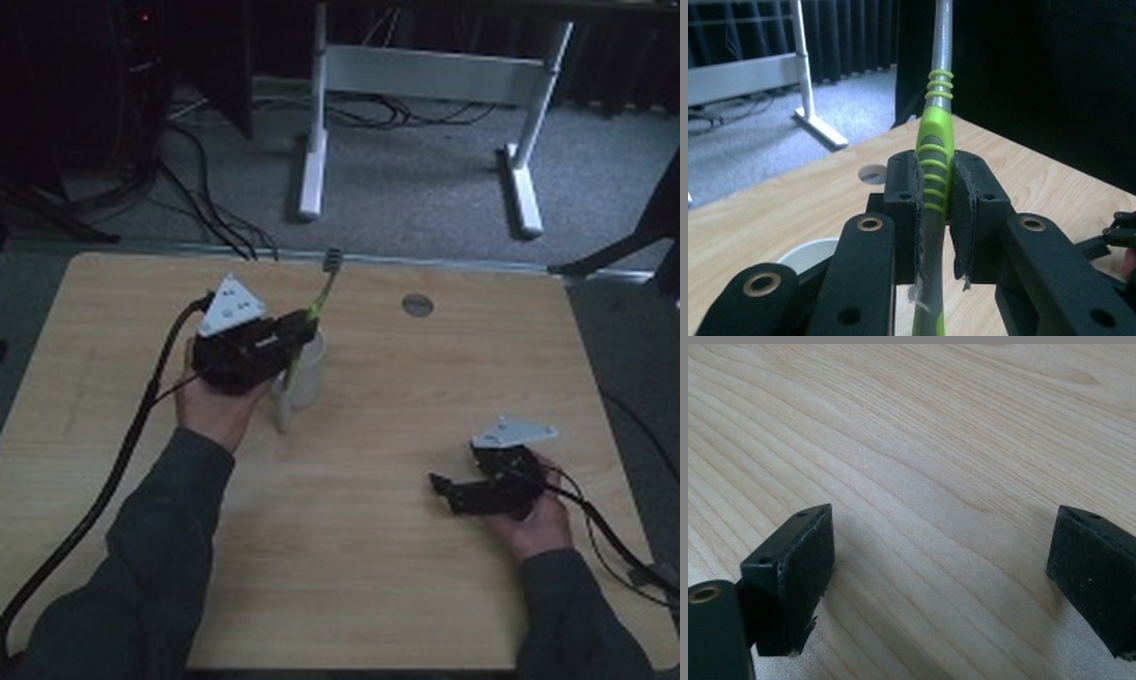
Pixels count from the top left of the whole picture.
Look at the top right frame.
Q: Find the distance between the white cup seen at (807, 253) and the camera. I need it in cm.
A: around 20.8 centimetres
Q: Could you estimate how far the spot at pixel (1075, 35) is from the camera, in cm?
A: around 112.4 centimetres
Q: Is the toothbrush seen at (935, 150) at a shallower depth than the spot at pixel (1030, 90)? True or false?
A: true
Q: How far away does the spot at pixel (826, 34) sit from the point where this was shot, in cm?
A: around 205.0 centimetres
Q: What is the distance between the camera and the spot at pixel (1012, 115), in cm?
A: around 140.6 centimetres
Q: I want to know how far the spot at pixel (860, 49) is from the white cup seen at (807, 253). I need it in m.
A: around 2.359 metres
